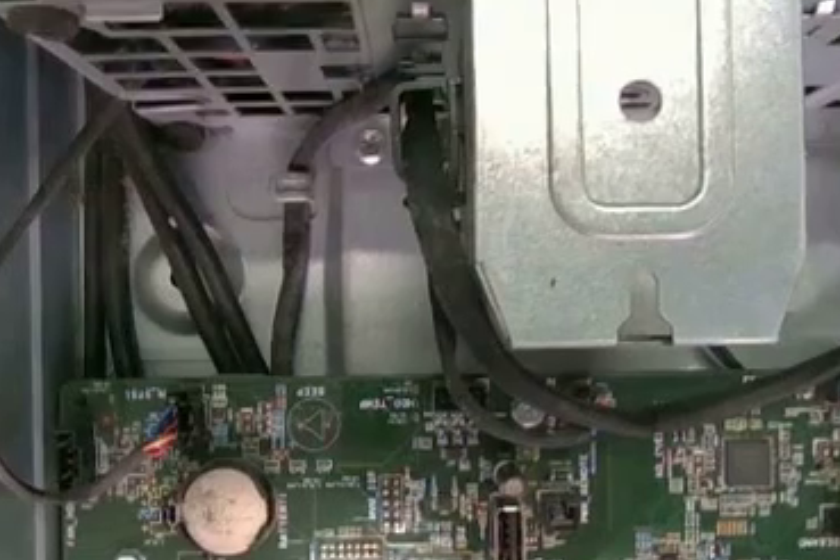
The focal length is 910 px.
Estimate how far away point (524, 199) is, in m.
0.13
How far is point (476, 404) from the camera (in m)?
0.21
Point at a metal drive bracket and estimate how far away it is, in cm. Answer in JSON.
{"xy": [640, 103], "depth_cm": 13.3}
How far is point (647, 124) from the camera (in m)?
0.13
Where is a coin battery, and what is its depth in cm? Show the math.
Position in the image: (219, 501)
Edge pixels: (192, 472), (261, 541)
Size in the image = sqrt((261 - 192)^2 + (541 - 472)^2) = 98 px
Physical size: about 2.2 cm
Distance = focal length * physical size / size in the image = 910 * 2.2 / 98 = 20.4 cm
